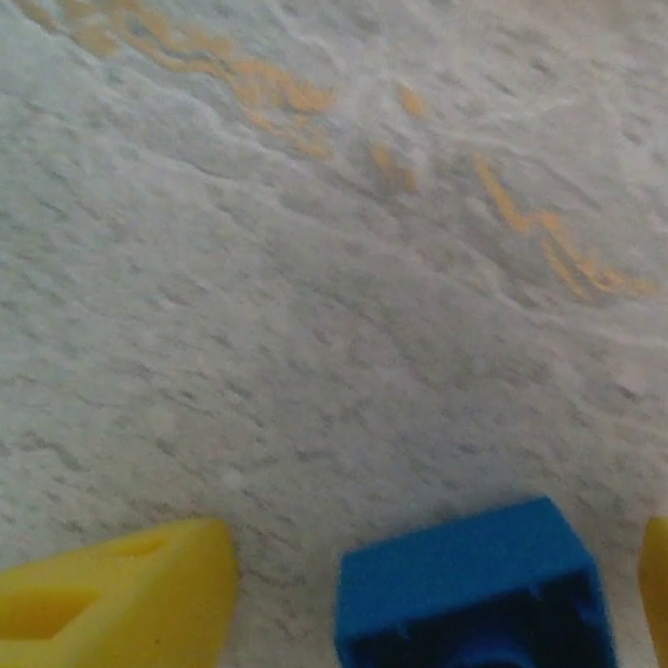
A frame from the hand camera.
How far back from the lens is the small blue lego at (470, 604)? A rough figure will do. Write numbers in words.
Eight centimetres.
